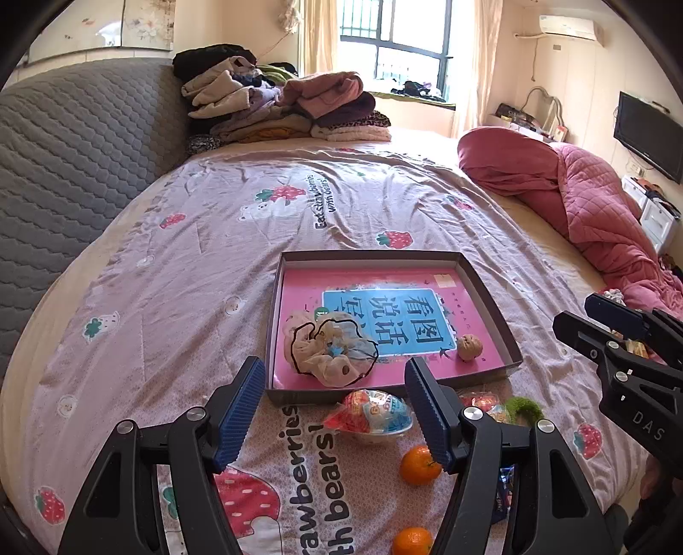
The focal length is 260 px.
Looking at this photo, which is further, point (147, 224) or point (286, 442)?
point (147, 224)

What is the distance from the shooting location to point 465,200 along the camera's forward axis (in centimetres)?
62.6

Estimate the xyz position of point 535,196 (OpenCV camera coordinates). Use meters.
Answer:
(0.653, -0.320, 0.647)

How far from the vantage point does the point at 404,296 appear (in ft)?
1.233

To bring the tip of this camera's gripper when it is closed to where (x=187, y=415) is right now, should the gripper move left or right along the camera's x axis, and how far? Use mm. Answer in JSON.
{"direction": "left", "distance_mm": 50}

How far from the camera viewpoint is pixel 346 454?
8.62 inches

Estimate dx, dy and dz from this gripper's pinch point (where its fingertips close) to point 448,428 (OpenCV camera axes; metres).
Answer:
(0.035, 0.008, -0.060)

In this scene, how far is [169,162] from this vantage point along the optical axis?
849 mm

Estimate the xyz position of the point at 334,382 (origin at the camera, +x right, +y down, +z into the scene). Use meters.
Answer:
(-0.003, 0.087, 0.248)

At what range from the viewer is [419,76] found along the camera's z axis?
238.0 centimetres

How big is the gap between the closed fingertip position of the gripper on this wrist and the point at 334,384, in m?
0.130

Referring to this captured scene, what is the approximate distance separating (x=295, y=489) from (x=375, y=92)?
9.859 ft

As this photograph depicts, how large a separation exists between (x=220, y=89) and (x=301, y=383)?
1.261 metres

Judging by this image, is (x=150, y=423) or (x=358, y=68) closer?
(x=150, y=423)

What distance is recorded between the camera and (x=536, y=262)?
444 millimetres

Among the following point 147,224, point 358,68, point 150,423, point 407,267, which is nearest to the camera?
point 150,423

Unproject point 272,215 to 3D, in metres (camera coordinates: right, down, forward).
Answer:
(-0.133, -0.158, 0.515)

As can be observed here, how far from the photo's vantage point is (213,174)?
2.207ft

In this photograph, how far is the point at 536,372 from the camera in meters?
0.274

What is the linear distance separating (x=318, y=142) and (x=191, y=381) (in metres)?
1.046

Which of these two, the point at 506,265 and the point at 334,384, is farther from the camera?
the point at 506,265

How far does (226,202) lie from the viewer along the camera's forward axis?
550mm

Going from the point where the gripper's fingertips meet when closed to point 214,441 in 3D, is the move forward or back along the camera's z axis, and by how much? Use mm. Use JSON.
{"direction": "back", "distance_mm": 65}

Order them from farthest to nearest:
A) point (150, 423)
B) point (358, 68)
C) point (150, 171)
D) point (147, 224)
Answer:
point (358, 68)
point (150, 171)
point (147, 224)
point (150, 423)

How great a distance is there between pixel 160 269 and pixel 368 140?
107.2cm

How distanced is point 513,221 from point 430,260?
1.179ft

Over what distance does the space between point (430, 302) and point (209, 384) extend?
313mm
